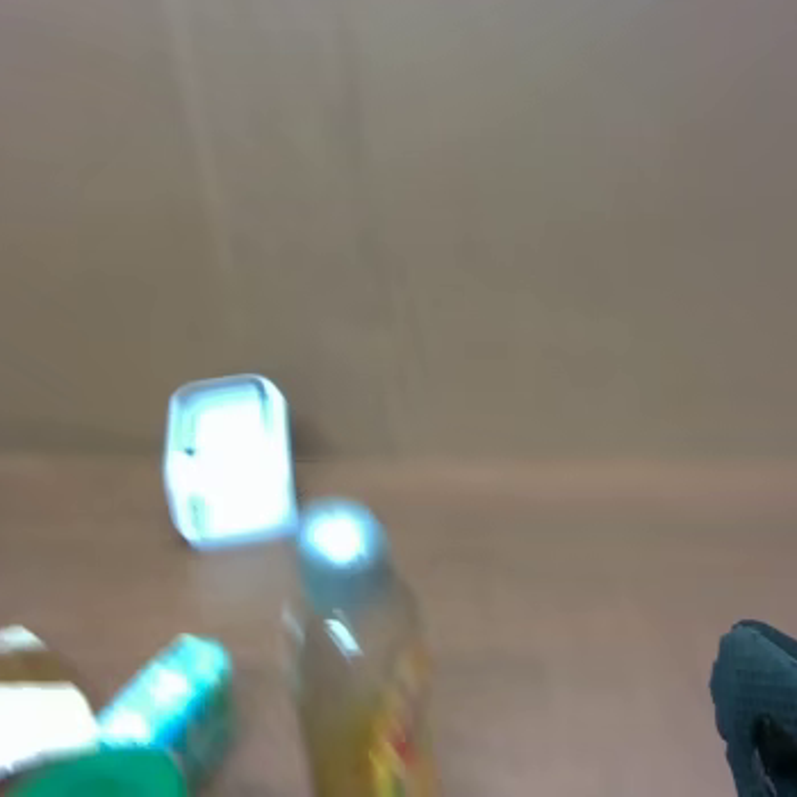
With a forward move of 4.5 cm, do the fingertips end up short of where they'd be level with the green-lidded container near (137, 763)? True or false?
True.
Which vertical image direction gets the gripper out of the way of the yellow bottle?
Up.
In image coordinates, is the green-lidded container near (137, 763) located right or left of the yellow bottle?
Left.
